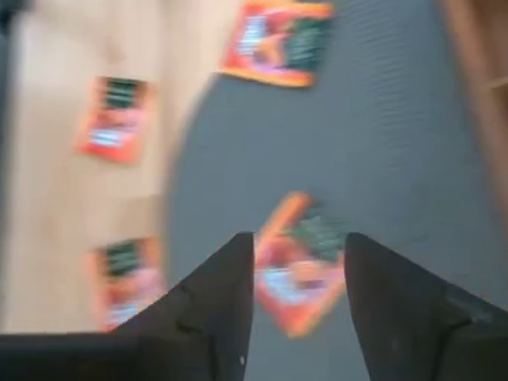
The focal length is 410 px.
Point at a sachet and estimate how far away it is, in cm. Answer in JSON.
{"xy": [300, 266], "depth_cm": 27.4}
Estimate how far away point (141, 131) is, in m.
0.356
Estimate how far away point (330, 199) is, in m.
0.278
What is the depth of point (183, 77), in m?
0.350
